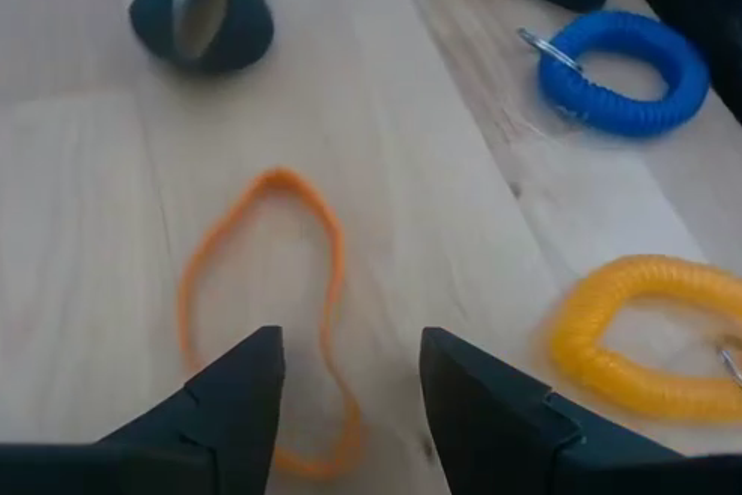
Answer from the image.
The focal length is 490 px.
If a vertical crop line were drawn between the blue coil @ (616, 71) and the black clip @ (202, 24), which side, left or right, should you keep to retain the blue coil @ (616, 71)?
right
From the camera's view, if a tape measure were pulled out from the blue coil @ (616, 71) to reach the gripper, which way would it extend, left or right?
left
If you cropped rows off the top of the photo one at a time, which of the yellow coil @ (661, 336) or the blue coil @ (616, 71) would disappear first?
the blue coil
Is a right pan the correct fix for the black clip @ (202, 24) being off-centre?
no
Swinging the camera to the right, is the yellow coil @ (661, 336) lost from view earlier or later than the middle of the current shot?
later
